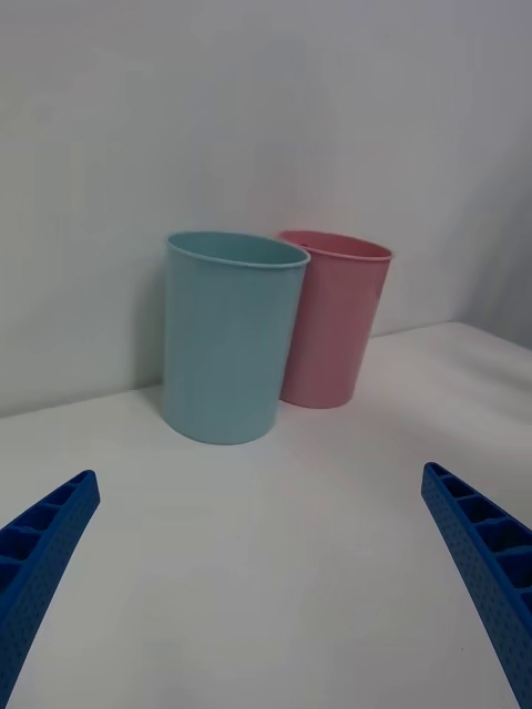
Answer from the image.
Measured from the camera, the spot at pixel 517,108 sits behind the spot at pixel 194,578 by 54 centimeters.
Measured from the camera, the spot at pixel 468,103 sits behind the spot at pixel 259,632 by 48 centimeters.
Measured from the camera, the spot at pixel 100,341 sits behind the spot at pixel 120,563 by 20 centimeters.
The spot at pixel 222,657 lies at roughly 29 centimeters from the camera.
